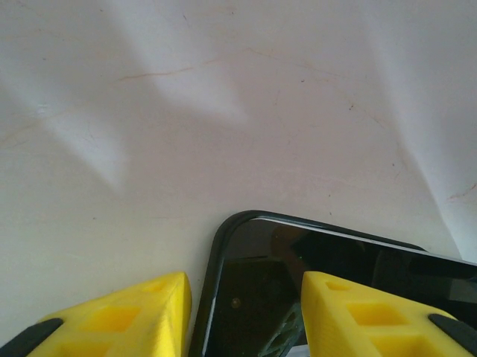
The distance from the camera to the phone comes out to 10 centimeters.
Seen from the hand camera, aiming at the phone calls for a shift down.
